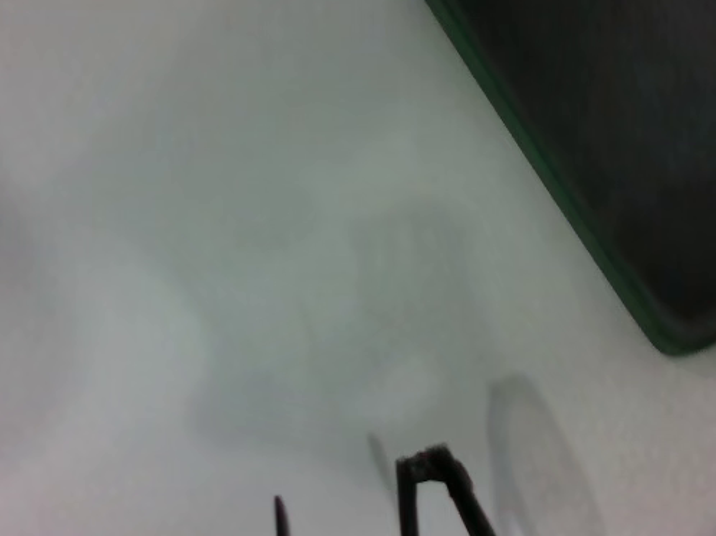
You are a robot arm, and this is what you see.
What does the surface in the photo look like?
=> It is a plain, pale whitish-grey surface with soft shadows on it.
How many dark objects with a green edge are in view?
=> There is one, partly in view at the top right.
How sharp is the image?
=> Somewhat blurry and grainy.
Depth estimate for the spot at (565, 191), please.
=> Measured from the camera, the spot at (565, 191) is 255 mm away.
Is the surface at (318, 447) more than 500 mm from where the picture was taken? (yes/no)
=> no
